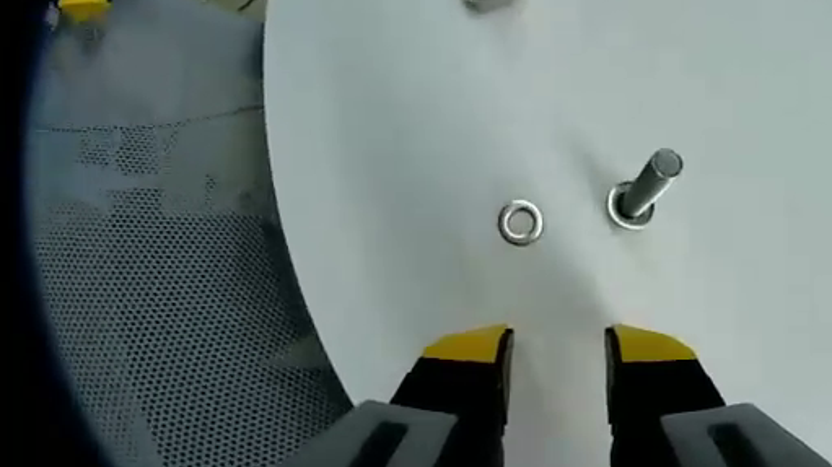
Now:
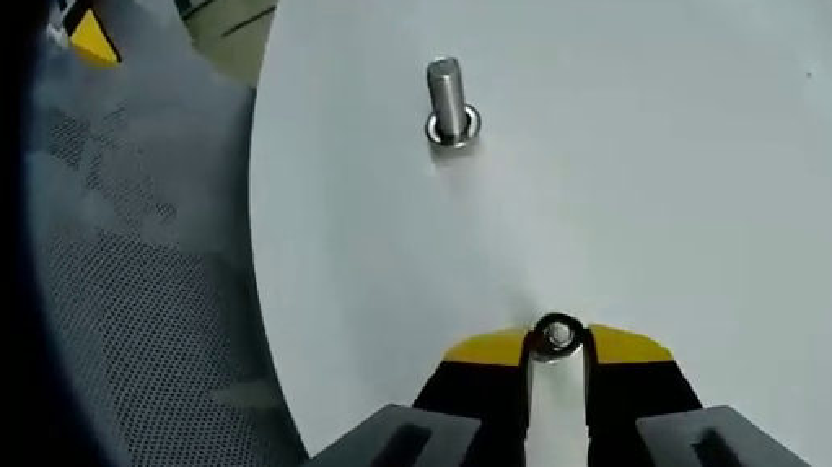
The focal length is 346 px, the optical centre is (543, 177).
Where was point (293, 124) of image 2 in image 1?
[308, 28]
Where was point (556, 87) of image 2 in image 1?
out of view
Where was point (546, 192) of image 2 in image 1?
[602, 34]
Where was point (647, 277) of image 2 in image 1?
[727, 117]
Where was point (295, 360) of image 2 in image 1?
[324, 274]
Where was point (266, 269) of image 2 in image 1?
[286, 177]
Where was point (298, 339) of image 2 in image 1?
[327, 247]
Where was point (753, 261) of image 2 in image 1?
[826, 108]
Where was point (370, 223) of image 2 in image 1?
[403, 94]
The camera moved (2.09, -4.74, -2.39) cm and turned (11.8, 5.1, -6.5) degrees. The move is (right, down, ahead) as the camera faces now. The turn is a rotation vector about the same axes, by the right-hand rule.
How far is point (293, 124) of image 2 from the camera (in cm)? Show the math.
In image 1: (308, 28)
Lens distortion: too large to triangulate
Depth ≈ 22.4 cm
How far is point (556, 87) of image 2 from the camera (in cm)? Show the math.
In image 1: out of view, so can't triangulate
Depth ≈ 26.3 cm
